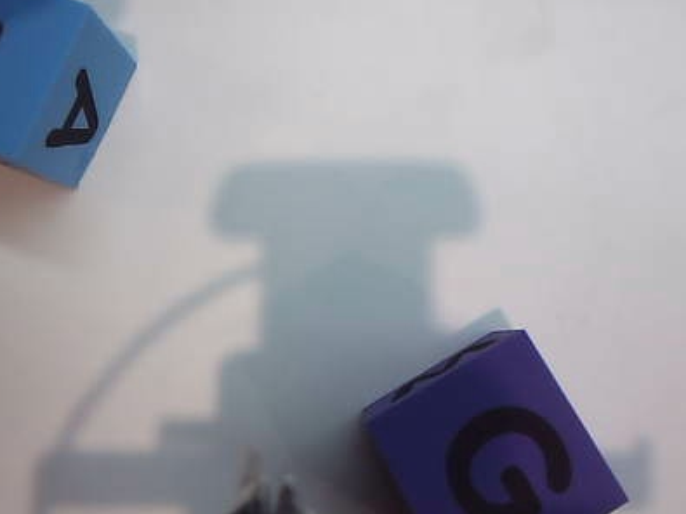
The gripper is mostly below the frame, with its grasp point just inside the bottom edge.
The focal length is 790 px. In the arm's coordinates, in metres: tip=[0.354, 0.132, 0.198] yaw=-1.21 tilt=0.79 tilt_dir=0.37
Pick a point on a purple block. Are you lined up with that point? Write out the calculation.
Purple block: pixel (501, 473)
Spot straight below the gripper: (327, 426)
Offset right in the picture ≈ 0.048 m
Offset up in the picture ≈ -0.009 m
Picture right, in the arm's axes = (cos(yaw), sin(yaw)) = (cos(-1.21), sin(-1.21)) = (0.353, -0.936)
Picture up, in the arm's axes = (-sin(yaw), cos(yaw)) = (0.936, 0.353)
Move = offset right * picture right + offset up * picture up = 0.048 * (0.353, -0.936) + (-0.009) * (0.936, 0.353) = (0.009, -0.048) m
New position = tip + move = (0.354, 0.132) + (0.009, -0.048) = (0.363, 0.084) m
Distance to move = sqrt(0.009^2 + (-0.048)^2) = 0.049 m
Lined up (within 0.02 m)? 0.049 >= 0.02, so no
